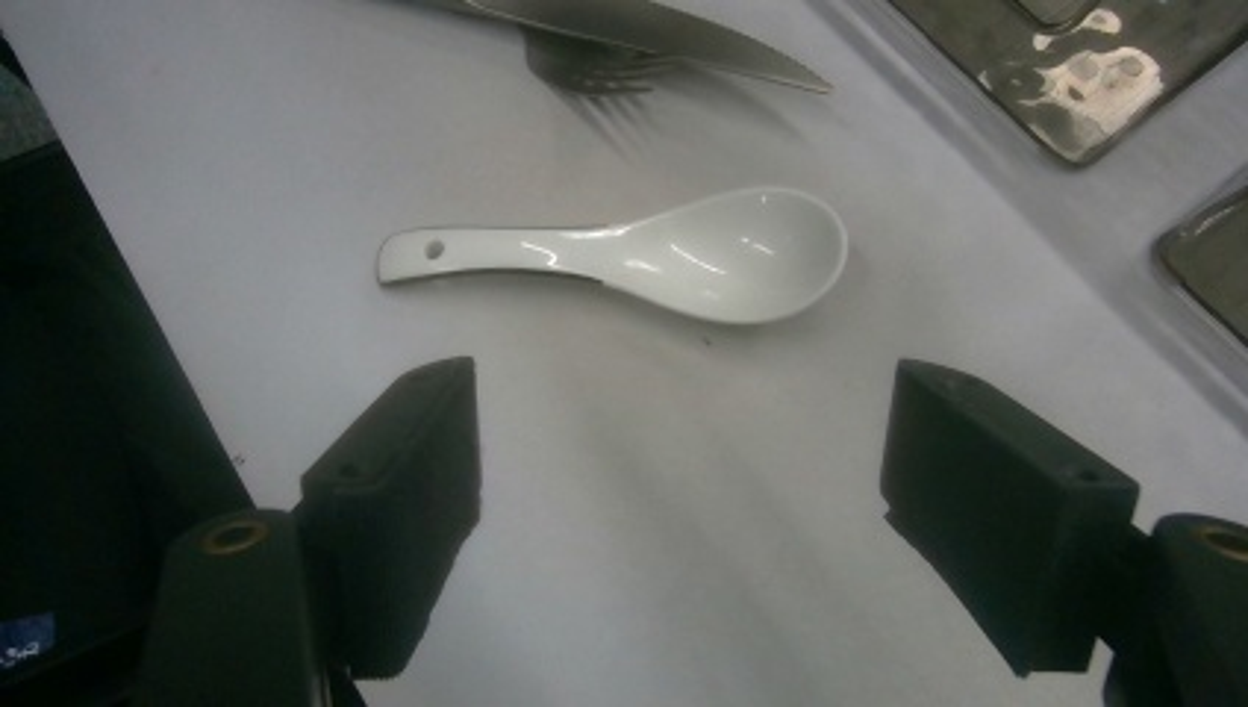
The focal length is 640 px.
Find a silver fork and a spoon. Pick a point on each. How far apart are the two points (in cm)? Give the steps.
Silver fork: pixel (587, 66), depth ≈ 21.8 cm
Spoon: pixel (734, 257), depth ≈ 19.5 cm
Difference across the image ≈ 8.3 cm
Depth difference = 21.8 − 19.5 = 2.3 cm
Straight-line distance = √(difference across the image² + depth difference²) = √(8.3² + 2.3²) = 8.6 cm
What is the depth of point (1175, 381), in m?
0.192
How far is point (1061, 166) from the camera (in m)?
0.213
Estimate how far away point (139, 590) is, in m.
0.185
